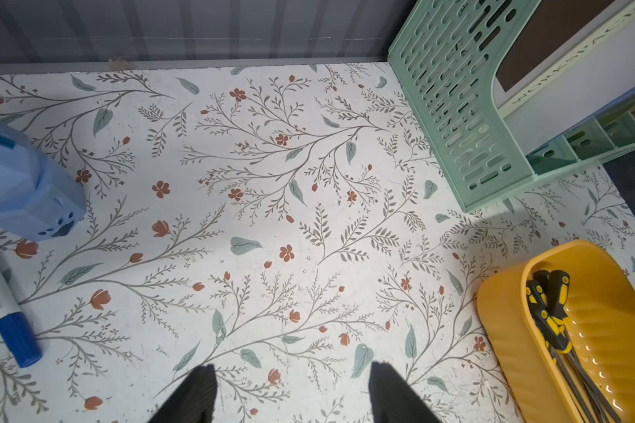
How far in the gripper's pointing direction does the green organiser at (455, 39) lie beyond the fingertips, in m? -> 0.295
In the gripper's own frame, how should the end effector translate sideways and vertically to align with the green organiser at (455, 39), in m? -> right 0.191 and up 0.138
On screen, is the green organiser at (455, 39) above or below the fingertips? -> above
